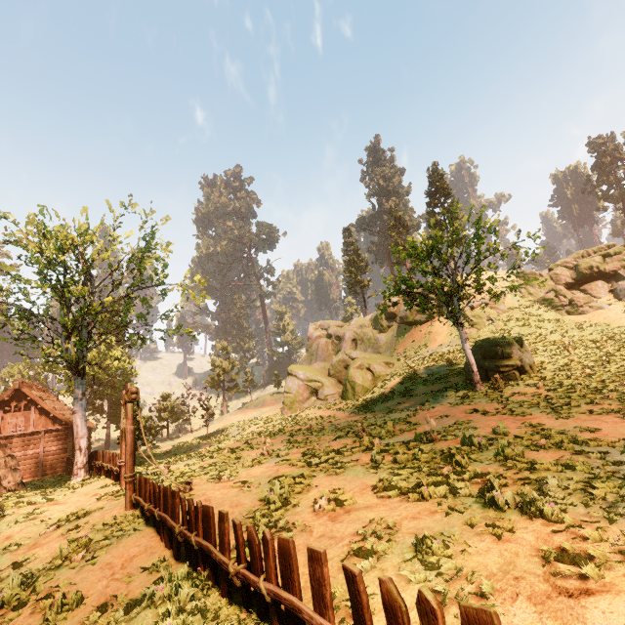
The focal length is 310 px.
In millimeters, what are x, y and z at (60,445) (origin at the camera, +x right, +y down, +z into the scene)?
(-21609, 11411, 26750)

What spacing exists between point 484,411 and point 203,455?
14155 millimetres

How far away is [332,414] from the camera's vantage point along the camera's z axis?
25.0 metres

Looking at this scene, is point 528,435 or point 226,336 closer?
point 528,435

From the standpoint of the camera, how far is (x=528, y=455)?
26.9ft

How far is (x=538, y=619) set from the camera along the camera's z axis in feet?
11.5

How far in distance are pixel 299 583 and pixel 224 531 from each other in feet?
6.34

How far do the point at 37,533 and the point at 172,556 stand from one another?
5.99m

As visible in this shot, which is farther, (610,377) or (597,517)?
(610,377)

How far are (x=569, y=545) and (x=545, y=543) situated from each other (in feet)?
1.07

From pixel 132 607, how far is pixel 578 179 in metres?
105

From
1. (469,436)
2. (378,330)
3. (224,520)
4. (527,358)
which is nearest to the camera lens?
(224,520)

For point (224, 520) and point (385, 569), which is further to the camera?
point (224, 520)

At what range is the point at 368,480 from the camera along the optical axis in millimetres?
8602

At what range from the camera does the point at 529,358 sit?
58.7 ft

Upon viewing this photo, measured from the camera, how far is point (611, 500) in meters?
5.45

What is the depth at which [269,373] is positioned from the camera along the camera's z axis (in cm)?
7706

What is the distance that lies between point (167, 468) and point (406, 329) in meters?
29.6

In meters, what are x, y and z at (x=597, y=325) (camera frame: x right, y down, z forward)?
(21.28, 0.99, 23.36)

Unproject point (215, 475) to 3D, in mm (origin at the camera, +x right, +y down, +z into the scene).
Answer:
(-3729, 6240, 11992)

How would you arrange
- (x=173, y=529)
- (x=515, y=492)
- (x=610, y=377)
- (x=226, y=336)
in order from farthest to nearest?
(x=226, y=336) → (x=610, y=377) → (x=173, y=529) → (x=515, y=492)

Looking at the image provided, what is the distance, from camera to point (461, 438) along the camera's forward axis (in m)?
10.7

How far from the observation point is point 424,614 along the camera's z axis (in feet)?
8.50
